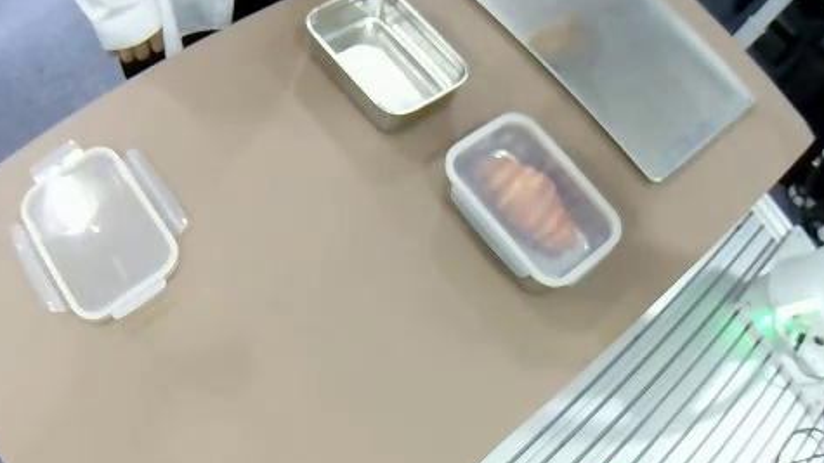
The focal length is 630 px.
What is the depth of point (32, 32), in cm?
164.0
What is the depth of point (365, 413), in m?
0.62
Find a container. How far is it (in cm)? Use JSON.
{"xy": [387, 56], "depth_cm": 74.4}
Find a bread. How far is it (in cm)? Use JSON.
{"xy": [521, 193], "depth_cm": 67.8}
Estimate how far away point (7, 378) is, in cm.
56.3
